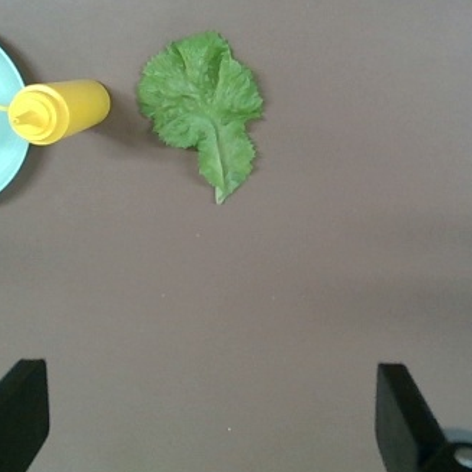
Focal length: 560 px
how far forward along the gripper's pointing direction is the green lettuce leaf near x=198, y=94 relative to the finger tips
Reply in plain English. Ignoring sideways offset, the green lettuce leaf near x=198, y=94 is ahead of the fingertips along the gripper's pointing direction by 408 millimetres.
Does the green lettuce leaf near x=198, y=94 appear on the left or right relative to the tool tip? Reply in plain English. To line up with the green lettuce leaf near x=198, y=94, the gripper must shift left.
